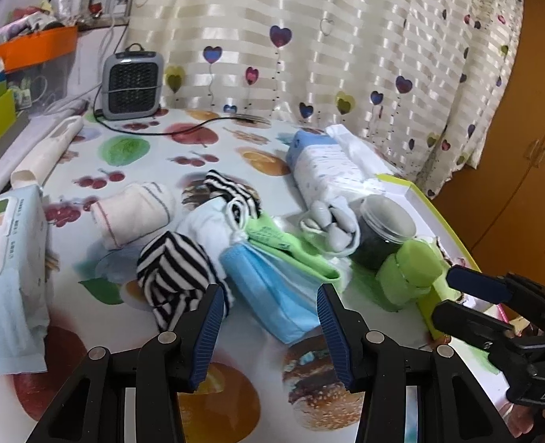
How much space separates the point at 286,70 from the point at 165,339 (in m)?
0.701

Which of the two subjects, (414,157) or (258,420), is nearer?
(258,420)

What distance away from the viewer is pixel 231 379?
0.469 feet

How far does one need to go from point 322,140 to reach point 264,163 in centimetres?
9.6

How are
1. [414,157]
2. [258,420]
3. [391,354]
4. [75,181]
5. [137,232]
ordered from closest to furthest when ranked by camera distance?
[391,354]
[258,420]
[137,232]
[75,181]
[414,157]

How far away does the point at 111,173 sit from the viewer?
0.856ft

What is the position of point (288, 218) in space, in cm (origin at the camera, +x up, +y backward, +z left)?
(0.3, -28.7, -1.8)

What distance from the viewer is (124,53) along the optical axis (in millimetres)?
300

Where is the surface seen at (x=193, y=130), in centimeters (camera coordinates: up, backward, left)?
(16.5, -40.3, 14.1)

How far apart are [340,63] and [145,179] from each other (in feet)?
2.053

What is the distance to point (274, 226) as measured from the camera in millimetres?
205

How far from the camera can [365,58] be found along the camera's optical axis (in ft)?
1.874

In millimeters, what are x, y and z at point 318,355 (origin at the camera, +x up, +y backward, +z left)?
(-107, -172, -37)

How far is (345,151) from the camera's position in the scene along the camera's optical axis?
30.7cm

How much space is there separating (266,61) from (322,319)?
65.5cm

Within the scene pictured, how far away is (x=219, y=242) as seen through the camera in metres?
0.187

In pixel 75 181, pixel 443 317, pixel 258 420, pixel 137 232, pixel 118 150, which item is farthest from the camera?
pixel 118 150

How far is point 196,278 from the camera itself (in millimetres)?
153

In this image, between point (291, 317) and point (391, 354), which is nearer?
point (391, 354)

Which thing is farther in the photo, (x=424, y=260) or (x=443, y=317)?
(x=424, y=260)

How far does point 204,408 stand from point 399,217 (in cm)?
25.8

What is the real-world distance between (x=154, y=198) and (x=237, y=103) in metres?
0.487

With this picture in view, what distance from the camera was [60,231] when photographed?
178mm
